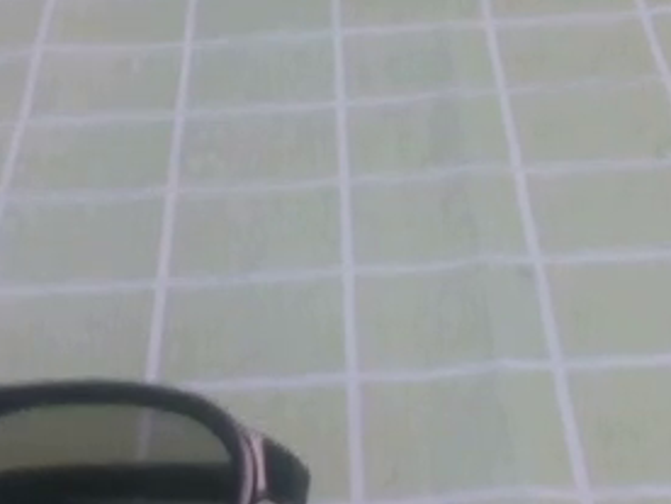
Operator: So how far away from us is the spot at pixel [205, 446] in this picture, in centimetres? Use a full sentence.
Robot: The spot at pixel [205, 446] has a depth from the camera of 32.8cm.
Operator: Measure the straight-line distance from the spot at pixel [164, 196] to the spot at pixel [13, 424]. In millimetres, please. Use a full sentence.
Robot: The actual distance between the spot at pixel [164, 196] and the spot at pixel [13, 424] is close to 109mm.
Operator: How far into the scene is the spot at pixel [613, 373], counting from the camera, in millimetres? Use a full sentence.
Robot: The spot at pixel [613, 373] is at a depth of 352mm.
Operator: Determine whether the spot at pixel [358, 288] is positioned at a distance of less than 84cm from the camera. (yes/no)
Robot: yes
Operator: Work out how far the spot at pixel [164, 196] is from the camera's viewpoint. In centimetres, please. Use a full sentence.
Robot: Measured from the camera, the spot at pixel [164, 196] is 41.9cm away.
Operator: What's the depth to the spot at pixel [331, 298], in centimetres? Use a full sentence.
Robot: The camera sees the spot at pixel [331, 298] at a depth of 37.9cm.
